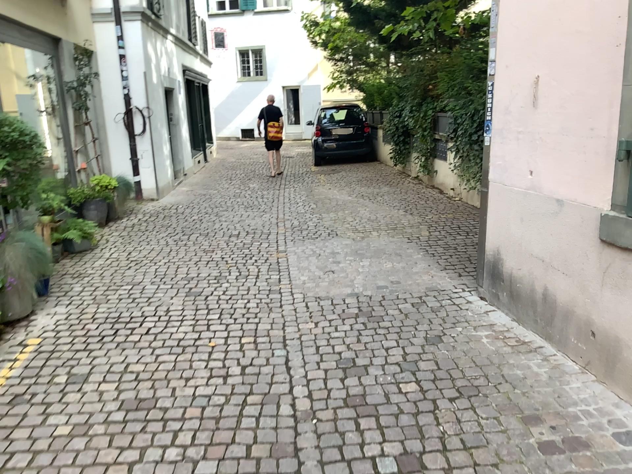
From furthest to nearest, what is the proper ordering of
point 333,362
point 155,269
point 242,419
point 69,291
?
point 155,269 → point 69,291 → point 333,362 → point 242,419

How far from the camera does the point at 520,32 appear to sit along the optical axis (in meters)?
3.16

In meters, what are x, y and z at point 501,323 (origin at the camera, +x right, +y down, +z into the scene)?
(1.26, 0.57, 3.46)

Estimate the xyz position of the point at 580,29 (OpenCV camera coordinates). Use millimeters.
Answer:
(1376, -1060, 2676)

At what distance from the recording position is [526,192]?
10.6ft

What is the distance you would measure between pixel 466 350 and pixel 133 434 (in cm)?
191

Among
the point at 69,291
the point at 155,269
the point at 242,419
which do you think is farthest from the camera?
the point at 155,269

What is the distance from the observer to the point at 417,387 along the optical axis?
2.77 meters

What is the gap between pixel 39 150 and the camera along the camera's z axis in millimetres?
3904

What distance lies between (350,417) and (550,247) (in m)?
1.52

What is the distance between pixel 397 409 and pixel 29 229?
2891 millimetres

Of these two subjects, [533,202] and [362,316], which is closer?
[533,202]

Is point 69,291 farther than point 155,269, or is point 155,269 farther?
point 155,269

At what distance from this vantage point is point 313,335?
3471 mm

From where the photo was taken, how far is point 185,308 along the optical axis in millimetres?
3996

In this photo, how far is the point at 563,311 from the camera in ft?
9.72

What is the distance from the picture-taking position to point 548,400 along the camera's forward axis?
257 cm

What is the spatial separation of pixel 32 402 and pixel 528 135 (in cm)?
316

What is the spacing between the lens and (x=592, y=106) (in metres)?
2.63

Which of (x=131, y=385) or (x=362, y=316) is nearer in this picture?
(x=131, y=385)

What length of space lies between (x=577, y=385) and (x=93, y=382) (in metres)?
2.57

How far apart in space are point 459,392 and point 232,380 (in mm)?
1226

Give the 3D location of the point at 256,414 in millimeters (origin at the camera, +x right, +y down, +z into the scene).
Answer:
(-267, 878, 2594)
